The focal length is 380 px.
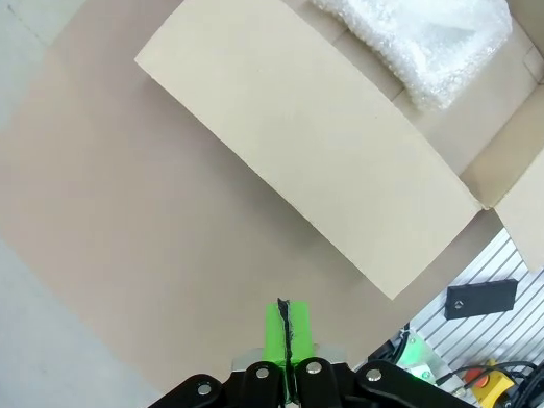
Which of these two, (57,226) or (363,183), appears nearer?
(363,183)

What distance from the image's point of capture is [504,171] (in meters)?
0.351

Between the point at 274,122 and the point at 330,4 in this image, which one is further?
the point at 330,4

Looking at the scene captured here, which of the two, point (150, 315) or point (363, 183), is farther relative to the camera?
point (150, 315)

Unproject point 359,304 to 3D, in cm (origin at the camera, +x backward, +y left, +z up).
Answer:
(-46.1, -11.1, -12.7)

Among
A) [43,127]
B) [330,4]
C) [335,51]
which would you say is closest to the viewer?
[335,51]

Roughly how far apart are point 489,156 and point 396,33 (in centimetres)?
18.3

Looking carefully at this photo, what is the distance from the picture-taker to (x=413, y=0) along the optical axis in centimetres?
32.9

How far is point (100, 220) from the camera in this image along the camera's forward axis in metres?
0.450

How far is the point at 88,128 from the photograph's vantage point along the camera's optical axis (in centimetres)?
42.8

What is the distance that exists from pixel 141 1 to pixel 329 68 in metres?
0.260

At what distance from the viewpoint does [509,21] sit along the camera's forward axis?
0.334 m

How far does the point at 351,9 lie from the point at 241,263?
31.7 centimetres

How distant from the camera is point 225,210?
0.443 m

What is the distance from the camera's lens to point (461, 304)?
59.5 centimetres

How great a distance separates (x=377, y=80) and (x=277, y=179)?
186 mm

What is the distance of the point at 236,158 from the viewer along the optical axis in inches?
17.00

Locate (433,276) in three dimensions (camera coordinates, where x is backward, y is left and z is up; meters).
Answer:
(-0.452, -0.208, -0.092)

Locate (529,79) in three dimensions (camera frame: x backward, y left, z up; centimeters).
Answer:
(-40.2, -34.4, 16.9)

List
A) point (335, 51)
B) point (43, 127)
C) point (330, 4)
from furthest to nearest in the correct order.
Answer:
point (43, 127), point (330, 4), point (335, 51)

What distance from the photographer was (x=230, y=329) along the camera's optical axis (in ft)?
1.549

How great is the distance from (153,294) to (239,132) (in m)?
0.260

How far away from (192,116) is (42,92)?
0.705ft
